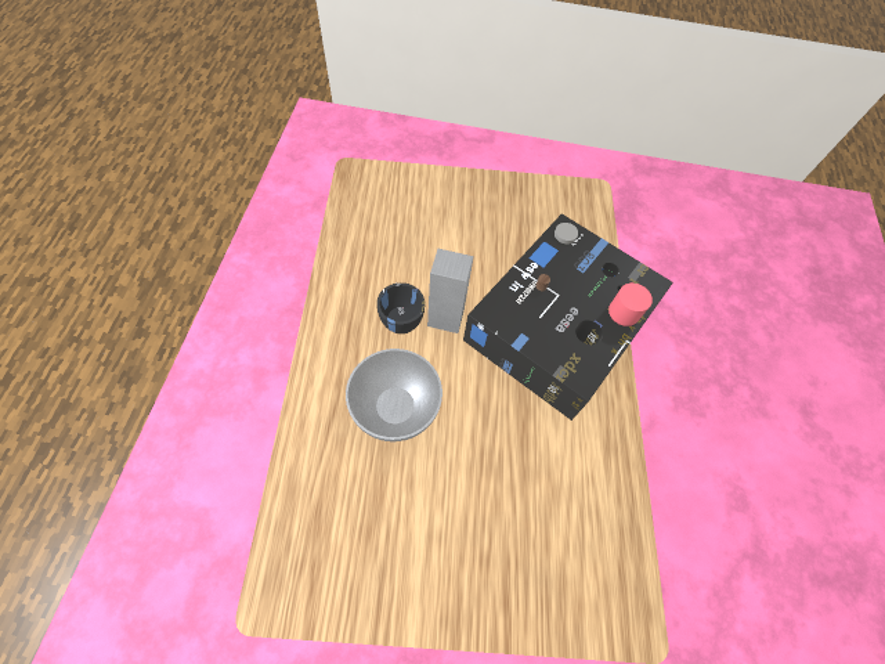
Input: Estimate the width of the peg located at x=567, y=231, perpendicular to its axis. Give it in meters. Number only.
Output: 0.028
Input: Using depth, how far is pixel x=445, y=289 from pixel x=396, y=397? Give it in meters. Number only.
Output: 0.137
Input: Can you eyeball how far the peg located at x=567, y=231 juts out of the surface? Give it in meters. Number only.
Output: 0.006
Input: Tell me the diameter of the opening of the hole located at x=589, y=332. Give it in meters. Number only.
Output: 0.031
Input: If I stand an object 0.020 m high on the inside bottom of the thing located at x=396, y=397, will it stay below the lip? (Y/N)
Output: Y
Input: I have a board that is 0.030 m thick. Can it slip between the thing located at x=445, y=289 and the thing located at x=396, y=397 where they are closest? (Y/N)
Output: Y
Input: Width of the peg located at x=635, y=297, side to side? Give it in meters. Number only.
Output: 0.036
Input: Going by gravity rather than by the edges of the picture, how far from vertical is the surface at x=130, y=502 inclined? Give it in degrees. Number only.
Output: 90
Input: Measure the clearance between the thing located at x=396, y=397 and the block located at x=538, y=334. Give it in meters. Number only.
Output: 0.065
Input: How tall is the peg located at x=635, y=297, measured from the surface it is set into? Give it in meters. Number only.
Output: 0.033
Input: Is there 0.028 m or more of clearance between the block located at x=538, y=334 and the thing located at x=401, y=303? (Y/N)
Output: Y
